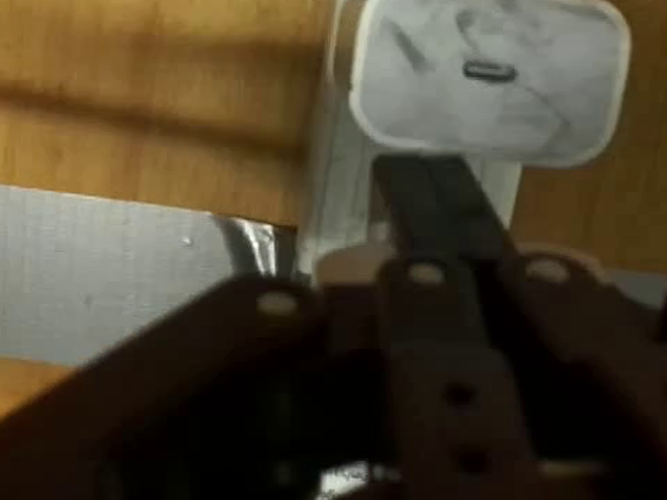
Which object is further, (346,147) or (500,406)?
(346,147)

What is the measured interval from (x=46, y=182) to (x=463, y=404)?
171mm

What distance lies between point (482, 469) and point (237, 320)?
3.6cm

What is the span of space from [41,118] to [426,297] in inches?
5.70

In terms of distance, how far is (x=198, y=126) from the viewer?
0.240 metres

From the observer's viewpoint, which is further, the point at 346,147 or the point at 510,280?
the point at 346,147

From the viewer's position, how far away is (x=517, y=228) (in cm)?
25.0

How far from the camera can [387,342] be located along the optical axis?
113 millimetres

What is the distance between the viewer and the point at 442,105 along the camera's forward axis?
163mm

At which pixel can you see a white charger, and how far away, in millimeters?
(551, 109), 164 millimeters

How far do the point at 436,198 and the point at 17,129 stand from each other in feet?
0.419

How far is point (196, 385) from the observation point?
0.104 meters

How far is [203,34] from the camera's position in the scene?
0.232 meters

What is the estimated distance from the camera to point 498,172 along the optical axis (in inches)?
8.43

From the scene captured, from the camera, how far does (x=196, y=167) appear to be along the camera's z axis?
0.244 metres

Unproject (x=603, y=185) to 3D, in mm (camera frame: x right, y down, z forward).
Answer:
(63, -15, 246)

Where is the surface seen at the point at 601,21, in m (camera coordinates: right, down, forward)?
(0.041, -0.035, 0.160)

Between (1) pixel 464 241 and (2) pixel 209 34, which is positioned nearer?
(1) pixel 464 241
